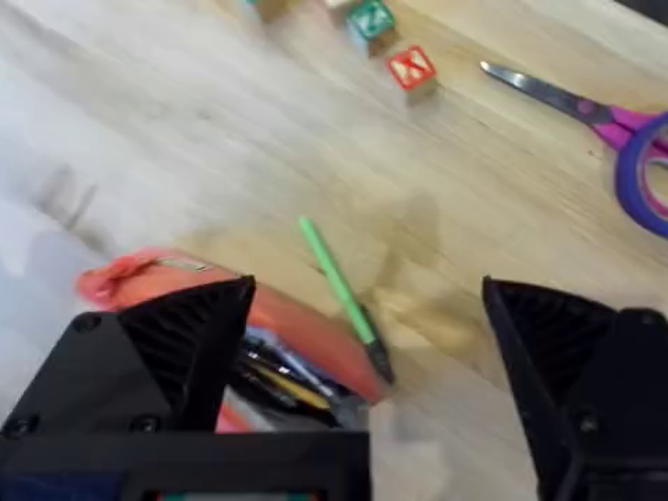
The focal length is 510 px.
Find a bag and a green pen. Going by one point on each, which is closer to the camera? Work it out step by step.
Bag: pixel (273, 347), depth ≈ 35.9 cm
Green pen: pixel (340, 295), depth ≈ 39.6 cm
Comparison: 35.9 < 39.6
Closer to the camera: bag
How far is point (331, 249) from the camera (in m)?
0.41
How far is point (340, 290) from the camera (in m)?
0.40
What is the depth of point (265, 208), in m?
0.42
